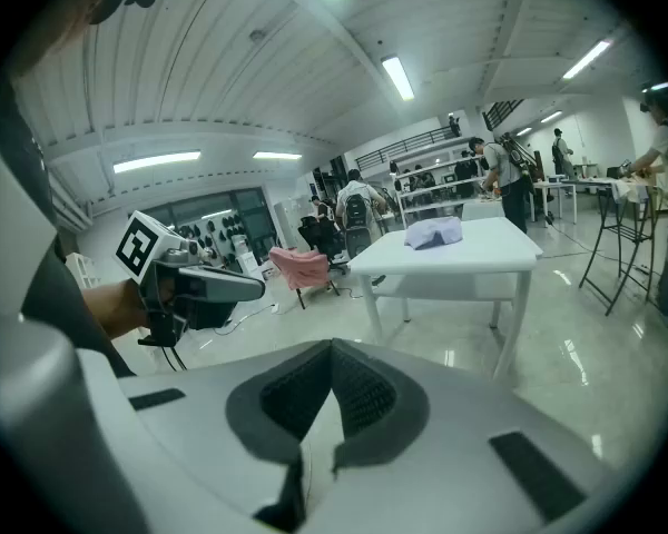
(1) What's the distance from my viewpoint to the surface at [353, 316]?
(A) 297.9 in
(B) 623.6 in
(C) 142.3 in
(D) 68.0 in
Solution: D
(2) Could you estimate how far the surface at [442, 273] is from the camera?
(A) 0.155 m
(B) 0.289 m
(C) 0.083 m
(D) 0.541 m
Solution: D
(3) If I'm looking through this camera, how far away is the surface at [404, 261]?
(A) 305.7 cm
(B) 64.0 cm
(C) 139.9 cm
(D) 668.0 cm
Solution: B
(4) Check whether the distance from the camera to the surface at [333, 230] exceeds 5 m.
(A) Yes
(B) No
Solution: B
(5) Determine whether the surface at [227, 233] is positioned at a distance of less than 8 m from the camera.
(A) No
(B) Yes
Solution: B
